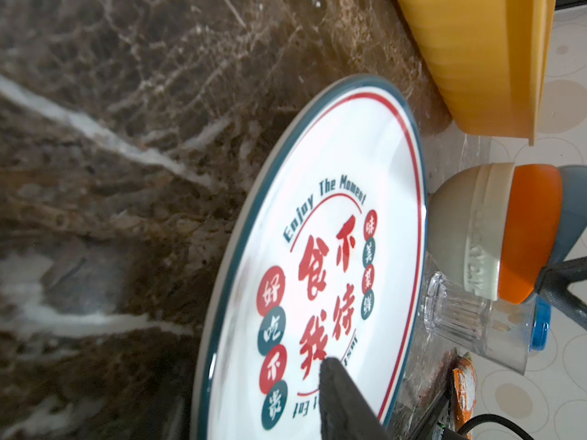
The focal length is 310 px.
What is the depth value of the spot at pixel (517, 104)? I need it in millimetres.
~256 millimetres.
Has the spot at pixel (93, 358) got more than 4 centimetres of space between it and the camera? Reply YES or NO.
YES.
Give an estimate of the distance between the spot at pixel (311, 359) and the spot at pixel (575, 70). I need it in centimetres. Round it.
~84 centimetres.
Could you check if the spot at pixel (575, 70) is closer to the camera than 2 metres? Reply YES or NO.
YES.
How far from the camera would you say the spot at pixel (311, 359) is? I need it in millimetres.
~159 millimetres.
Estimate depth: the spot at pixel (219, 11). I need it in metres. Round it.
~0.09 metres.
